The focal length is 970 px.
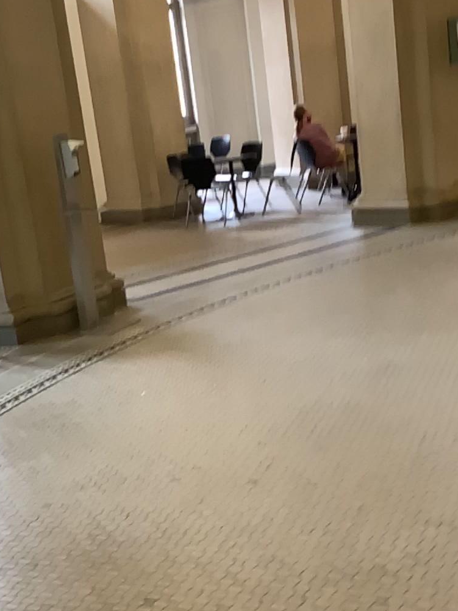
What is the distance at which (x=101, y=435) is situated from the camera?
4357 millimetres

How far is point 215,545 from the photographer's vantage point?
3.17 metres

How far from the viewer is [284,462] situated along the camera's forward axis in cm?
380

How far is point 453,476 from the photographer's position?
11.4ft

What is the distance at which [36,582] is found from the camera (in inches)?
120

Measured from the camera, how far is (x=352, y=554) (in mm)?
3008

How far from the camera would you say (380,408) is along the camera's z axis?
427 cm

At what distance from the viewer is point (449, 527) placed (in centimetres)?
311
